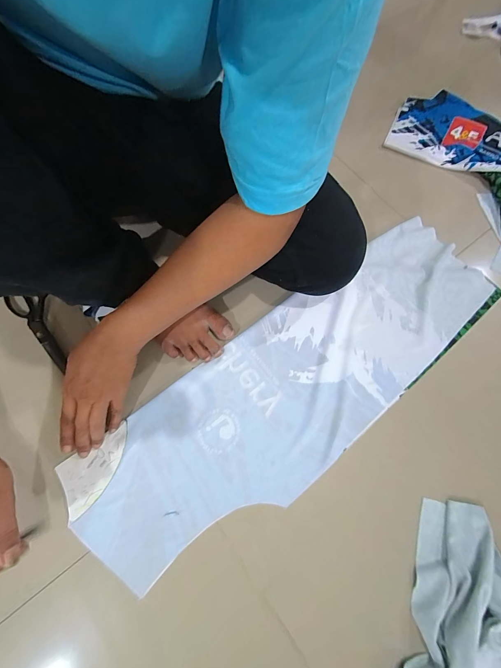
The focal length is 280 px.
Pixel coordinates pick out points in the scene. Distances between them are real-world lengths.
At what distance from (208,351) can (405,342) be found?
0.335 m

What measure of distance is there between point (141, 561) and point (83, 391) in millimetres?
242

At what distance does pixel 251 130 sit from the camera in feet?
0.731

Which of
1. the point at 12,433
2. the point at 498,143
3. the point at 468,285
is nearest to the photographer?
the point at 12,433

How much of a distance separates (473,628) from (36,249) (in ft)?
2.091

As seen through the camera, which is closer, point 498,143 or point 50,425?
point 50,425

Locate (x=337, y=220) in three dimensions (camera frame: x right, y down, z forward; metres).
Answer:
(0.118, -0.152, 0.380)

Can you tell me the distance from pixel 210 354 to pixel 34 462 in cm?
29.9

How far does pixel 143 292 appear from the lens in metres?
0.356

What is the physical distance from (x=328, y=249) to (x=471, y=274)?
0.343 meters

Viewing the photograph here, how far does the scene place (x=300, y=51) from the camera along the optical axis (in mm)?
180

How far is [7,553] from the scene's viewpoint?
297 millimetres

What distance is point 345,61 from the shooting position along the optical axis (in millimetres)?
187

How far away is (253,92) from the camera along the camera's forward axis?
203 millimetres

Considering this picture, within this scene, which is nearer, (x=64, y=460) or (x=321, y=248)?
(x=321, y=248)

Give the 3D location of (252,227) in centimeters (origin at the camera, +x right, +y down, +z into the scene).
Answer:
(0.3, -10.6, 28.3)

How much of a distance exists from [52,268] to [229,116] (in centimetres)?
21.4

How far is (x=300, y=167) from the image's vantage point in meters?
0.244

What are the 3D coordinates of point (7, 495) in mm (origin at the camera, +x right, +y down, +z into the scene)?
(-271, 181, 314)

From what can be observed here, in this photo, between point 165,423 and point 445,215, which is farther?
point 445,215

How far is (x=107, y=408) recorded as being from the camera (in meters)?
0.397

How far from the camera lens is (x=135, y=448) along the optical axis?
1.389 feet

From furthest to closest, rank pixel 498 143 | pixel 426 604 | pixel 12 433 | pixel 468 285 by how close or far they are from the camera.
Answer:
pixel 498 143, pixel 468 285, pixel 12 433, pixel 426 604
